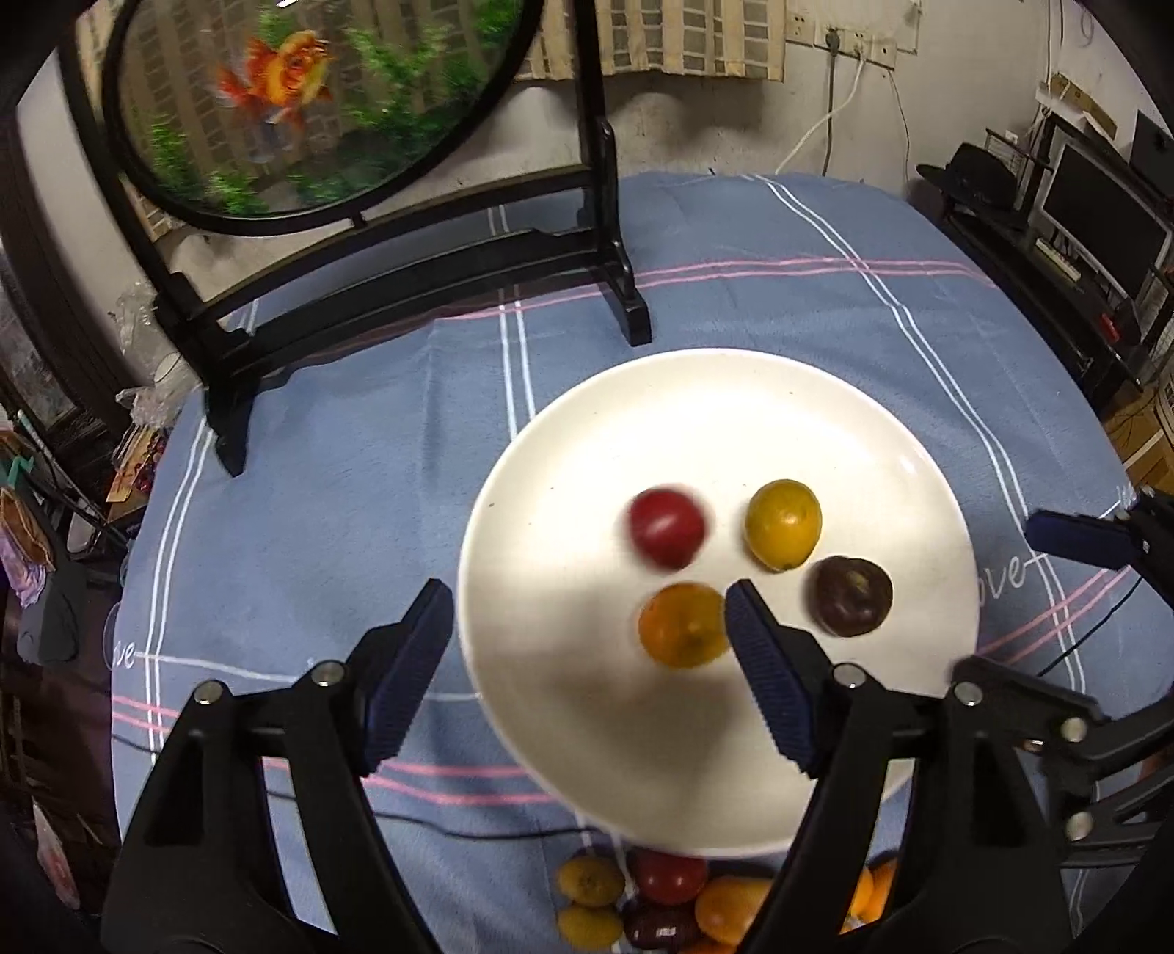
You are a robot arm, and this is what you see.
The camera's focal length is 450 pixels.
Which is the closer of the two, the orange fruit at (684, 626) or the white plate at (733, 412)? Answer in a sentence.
Between the orange fruit at (684, 626) and the white plate at (733, 412), the one closer to the camera is the orange fruit.
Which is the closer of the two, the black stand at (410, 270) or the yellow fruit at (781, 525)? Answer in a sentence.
Between the black stand at (410, 270) and the yellow fruit at (781, 525), the one closer to the camera is the yellow fruit.
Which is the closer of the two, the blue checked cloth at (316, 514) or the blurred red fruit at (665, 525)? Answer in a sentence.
Between the blue checked cloth at (316, 514) and the blurred red fruit at (665, 525), the one closer to the camera is the blurred red fruit.
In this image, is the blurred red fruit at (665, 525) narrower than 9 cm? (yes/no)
yes
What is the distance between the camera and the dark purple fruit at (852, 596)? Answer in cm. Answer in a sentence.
The distance between the lens and the dark purple fruit at (852, 596) is 17 cm.
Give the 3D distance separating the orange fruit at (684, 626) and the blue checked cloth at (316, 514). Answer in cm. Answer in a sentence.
The segment joining the orange fruit at (684, 626) and the blue checked cloth at (316, 514) has a length of 23 cm.
